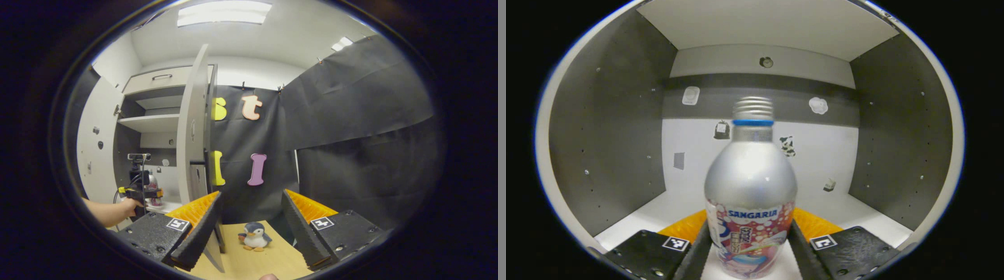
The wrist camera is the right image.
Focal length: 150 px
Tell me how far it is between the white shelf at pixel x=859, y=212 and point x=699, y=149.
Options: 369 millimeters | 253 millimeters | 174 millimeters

369 millimeters

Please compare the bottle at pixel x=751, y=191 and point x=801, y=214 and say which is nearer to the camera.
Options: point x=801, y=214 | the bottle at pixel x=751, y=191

the bottle at pixel x=751, y=191

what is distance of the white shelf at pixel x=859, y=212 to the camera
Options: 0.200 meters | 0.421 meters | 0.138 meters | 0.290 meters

0.200 meters

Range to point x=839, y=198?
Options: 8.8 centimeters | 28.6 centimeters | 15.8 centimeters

28.6 centimeters

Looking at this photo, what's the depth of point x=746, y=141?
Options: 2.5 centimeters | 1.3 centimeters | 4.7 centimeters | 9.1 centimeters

9.1 centimeters

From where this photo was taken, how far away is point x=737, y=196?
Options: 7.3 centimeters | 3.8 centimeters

7.3 centimeters

